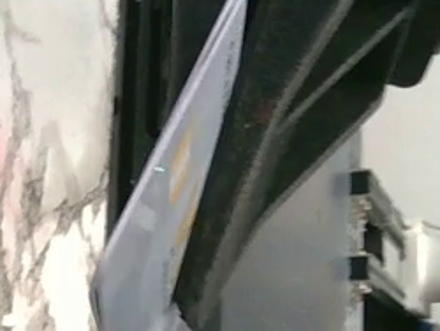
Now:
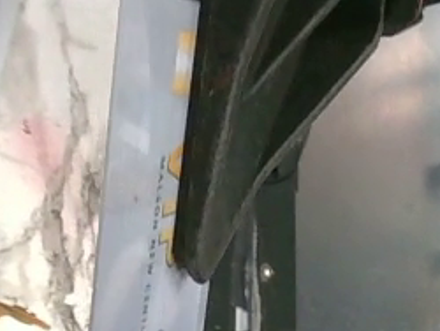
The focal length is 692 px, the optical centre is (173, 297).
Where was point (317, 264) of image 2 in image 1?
[240, 274]
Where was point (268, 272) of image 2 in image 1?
hidden
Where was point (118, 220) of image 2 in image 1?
moved
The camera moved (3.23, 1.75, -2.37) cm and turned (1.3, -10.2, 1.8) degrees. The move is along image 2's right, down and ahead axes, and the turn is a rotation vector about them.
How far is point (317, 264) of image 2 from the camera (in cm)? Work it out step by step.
Same point in image 1: (240, 274)
Lens distortion: small
Without the rotation = (240, 274) rotated by (-1.3, 10.2, -1.8) degrees = (367, 285)
Parallax in x = 367 − 317 = 50 px
Pixels from centre = 367 − 173 = 194 px
Depth = (focal length × move right − pixels from centre × move ahead) / parallax = (692 × 3.23 − 194 × (-2.37)) / 50 = (2235.16 − (-459.78)) / 50 = 2694.94 / 50 = 53.9 cm
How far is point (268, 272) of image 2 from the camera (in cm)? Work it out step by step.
Same point in image 1: hidden, so can't triangulate
Estimated depth ≈ 48.2 cm
